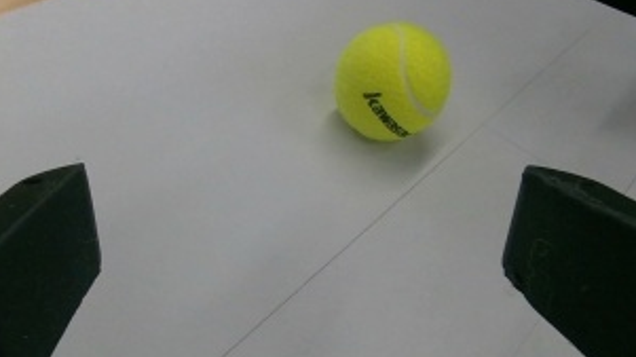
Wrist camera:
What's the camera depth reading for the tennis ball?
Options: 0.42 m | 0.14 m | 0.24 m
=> 0.24 m
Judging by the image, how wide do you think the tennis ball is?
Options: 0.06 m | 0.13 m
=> 0.06 m
